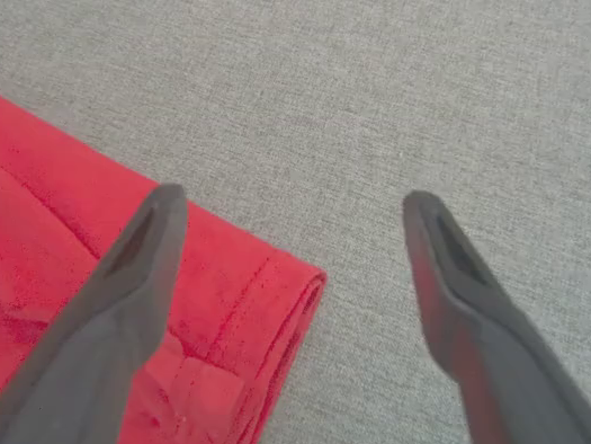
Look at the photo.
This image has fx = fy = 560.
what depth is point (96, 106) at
Along the camera's viewing axis, point (96, 106) is 9.1 inches out.
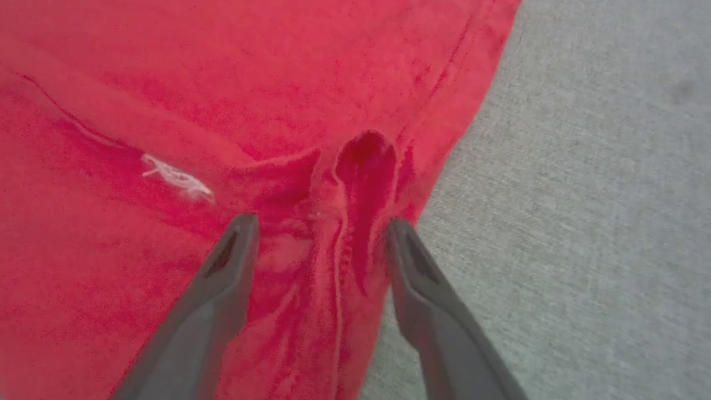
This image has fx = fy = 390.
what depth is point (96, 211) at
Along the camera's viewing axis, point (96, 211) is 4.5 inches out.
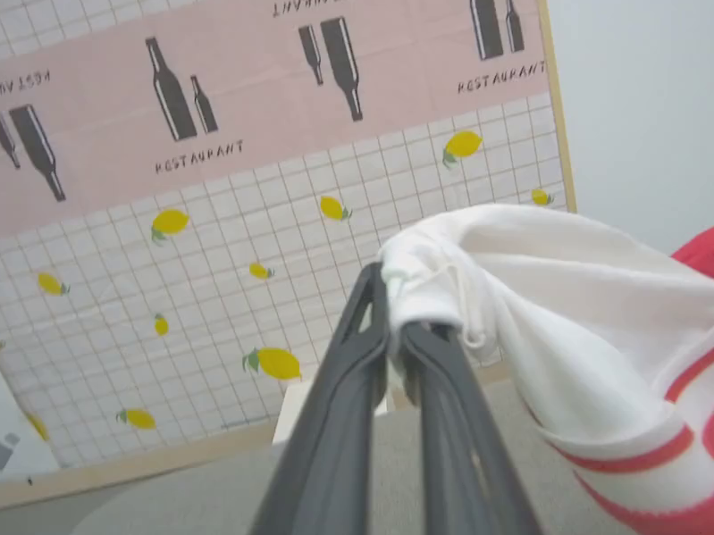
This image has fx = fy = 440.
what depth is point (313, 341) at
Along the camera's viewing axis, point (313, 341) is 37.4 inches out.
